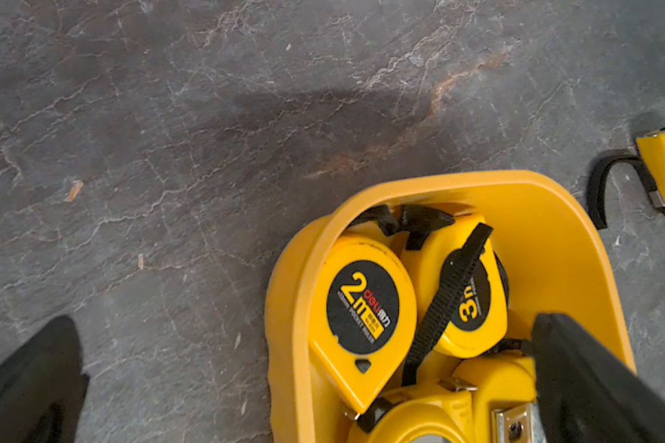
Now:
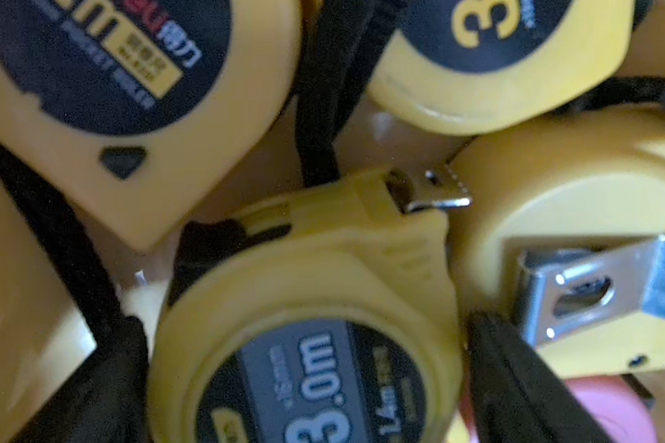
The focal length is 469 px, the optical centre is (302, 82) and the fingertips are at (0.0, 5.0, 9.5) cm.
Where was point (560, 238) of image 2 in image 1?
[501, 401]
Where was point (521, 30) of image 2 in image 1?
[478, 316]
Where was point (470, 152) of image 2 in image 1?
[461, 367]
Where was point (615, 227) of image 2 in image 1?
[516, 397]
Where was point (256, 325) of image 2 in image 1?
[410, 437]
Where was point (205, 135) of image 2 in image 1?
[387, 352]
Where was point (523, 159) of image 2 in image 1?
[484, 371]
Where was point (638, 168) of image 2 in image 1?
[517, 369]
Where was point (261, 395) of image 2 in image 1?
out of view
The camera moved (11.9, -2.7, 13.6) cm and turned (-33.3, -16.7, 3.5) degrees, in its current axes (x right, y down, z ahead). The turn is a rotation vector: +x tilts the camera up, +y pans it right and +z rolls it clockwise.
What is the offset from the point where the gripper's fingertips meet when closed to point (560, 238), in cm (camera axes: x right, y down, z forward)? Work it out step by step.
Same point in image 1: (501, 401)
Lens distortion: small, but non-square pixels can throw off triangulation
Depth by eye ≈ 9.1 cm
Right of the camera ≈ 5.0 cm
Down from the camera ≈ 2.8 cm
From the fingertips = (right, down, depth) − fingertips = (5.0, 2.8, 9.1) − (0.0, 5.0, 9.5) = (5.0, -2.2, -0.4) cm
Between the fingers? no
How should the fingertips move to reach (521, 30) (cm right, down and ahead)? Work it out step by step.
Same point in image 1: (478, 316)
Lens distortion: small, but non-square pixels can throw off triangulation
Depth by eye ≈ 8.0 cm
Right of the camera = (x − centre x) × depth / focal length = (521 − 302) × 8.0 / 469 = 3.7 cm
Down from the camera = (y − centre y) × depth / focal length = (30 − 82) × 8.0 / 469 = -0.9 cm
From the fingertips = (right, down, depth) − fingertips = (3.7, -0.9, 8.0) − (0.0, 5.0, 9.5) = (3.7, -5.9, -1.5) cm
Between the fingers? no
